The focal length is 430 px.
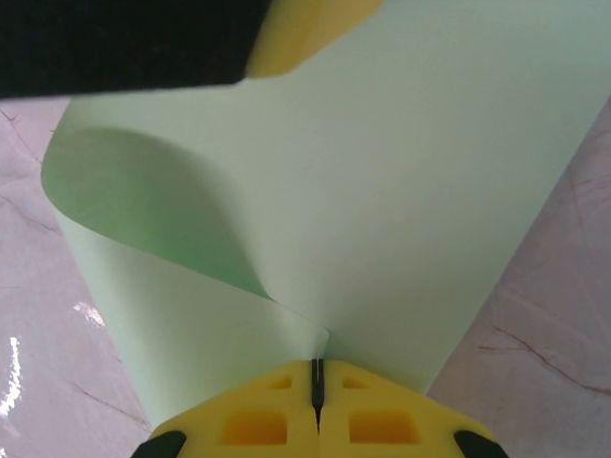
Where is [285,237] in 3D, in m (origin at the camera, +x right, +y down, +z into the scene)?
(-0.004, 0.002, 0.090)

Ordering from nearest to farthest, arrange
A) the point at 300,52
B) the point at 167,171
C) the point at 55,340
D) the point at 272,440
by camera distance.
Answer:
1. the point at 300,52
2. the point at 272,440
3. the point at 167,171
4. the point at 55,340

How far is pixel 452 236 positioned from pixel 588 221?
0.022 metres

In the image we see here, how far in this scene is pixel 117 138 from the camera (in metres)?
0.099

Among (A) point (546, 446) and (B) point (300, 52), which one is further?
(A) point (546, 446)

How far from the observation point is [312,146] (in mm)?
83

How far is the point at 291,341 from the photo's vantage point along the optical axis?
95 mm

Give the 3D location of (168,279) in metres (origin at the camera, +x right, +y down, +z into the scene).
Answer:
(-0.033, 0.012, 0.103)

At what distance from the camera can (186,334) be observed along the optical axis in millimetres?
105

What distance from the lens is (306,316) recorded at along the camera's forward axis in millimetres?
92

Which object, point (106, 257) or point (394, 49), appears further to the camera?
point (106, 257)

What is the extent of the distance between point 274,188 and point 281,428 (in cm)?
4.5

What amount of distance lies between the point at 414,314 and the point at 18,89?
7.2 cm

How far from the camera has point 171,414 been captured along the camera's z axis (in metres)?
0.112

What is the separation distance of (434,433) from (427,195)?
0.129 feet

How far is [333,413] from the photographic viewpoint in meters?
0.068

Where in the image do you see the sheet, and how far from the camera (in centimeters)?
(426, 180), 7.7 centimeters

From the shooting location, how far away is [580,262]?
0.233 ft
